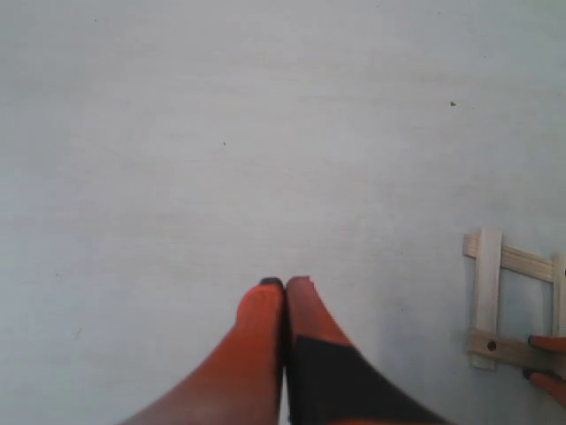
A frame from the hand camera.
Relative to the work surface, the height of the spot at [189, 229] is 0.00 metres.
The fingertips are 0.21 metres off the work surface.
